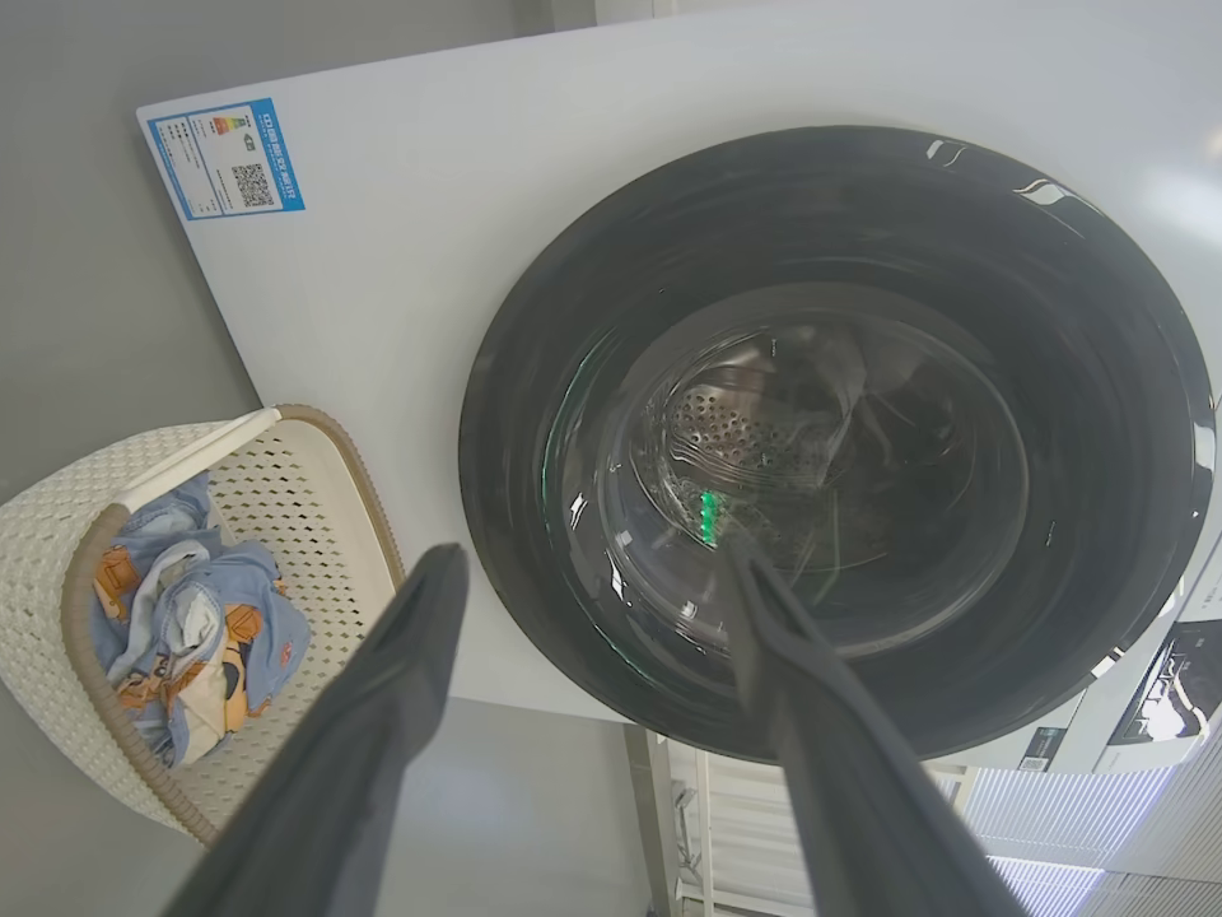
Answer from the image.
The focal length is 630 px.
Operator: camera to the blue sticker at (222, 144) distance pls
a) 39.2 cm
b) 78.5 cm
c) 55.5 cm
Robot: a
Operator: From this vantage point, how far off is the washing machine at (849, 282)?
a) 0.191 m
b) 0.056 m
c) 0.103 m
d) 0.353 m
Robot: d
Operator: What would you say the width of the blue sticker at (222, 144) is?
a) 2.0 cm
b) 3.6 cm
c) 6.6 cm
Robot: c
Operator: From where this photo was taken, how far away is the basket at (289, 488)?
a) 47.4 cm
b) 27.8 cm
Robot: a
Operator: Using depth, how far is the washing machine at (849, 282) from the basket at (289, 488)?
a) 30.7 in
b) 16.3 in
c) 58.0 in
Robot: b
